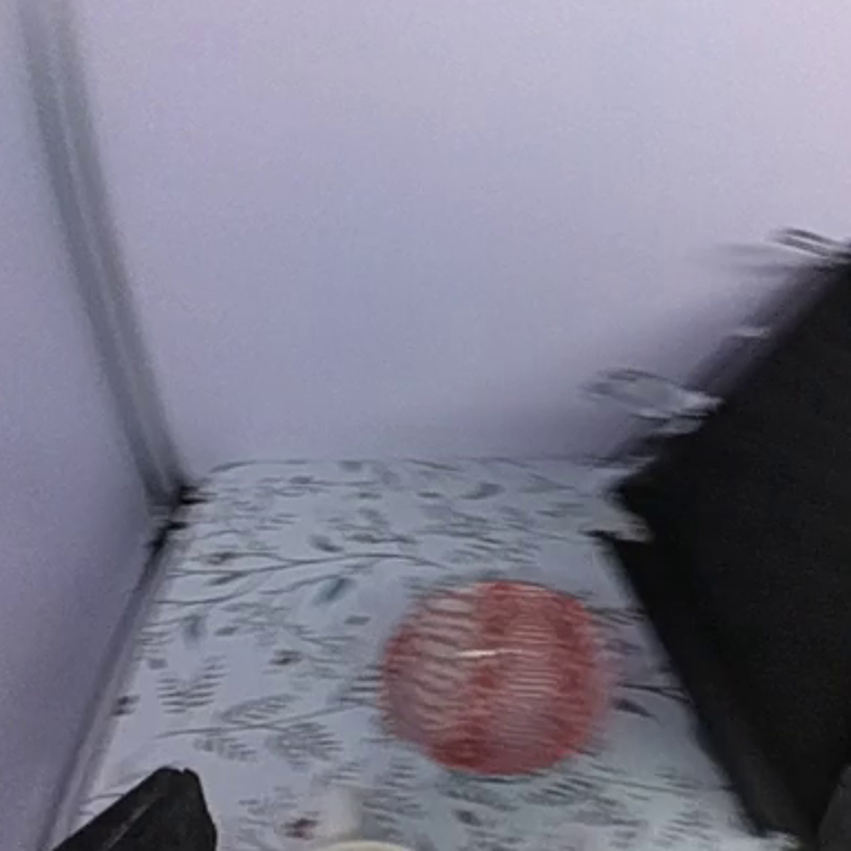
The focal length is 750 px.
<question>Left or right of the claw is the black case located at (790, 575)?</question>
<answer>right</answer>
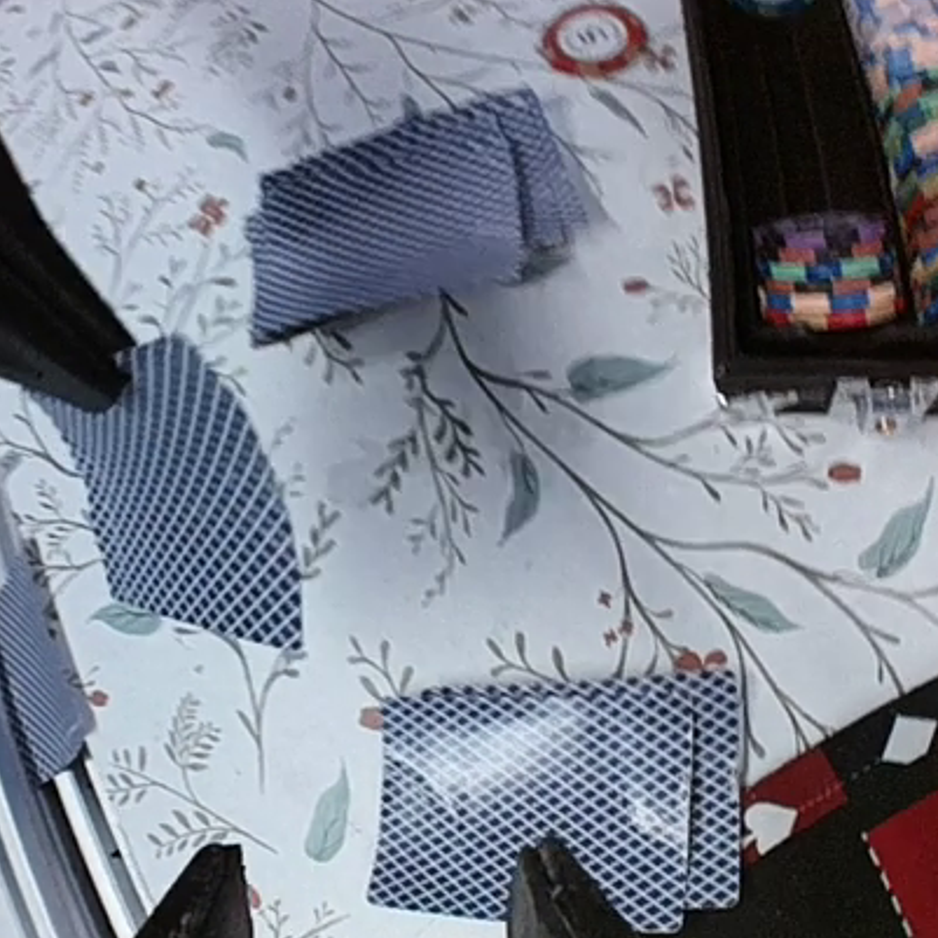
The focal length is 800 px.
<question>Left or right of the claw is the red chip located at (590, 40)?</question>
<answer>right</answer>
